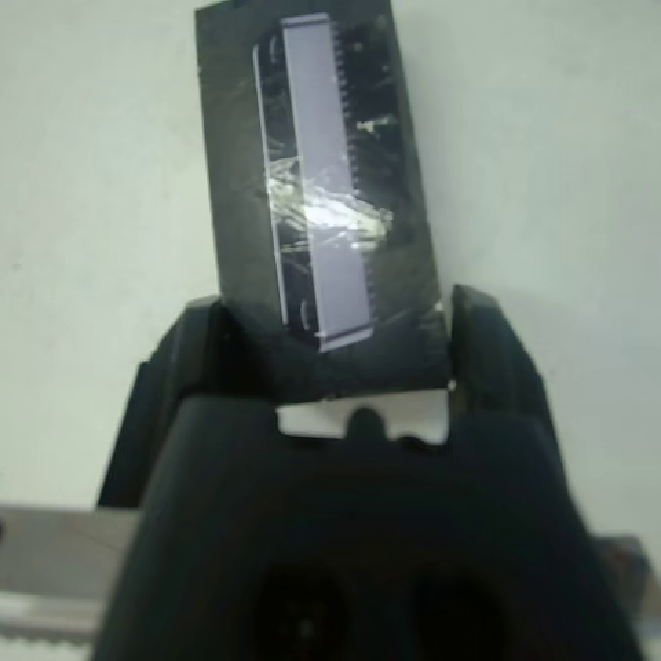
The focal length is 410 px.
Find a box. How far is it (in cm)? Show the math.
Pixel: (322, 240)
Opposite edges: (213, 207), (421, 185)
Size in pixels = √((421 − 213)² + (207 − 185)²) = 209 px
Real size ≈ 5.2 cm
Depth = focal length × real size / size in pixels = 410 × 5.2 / 209 = 10.2 cm
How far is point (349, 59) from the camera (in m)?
0.099
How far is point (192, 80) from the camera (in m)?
0.144
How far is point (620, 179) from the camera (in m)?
0.123
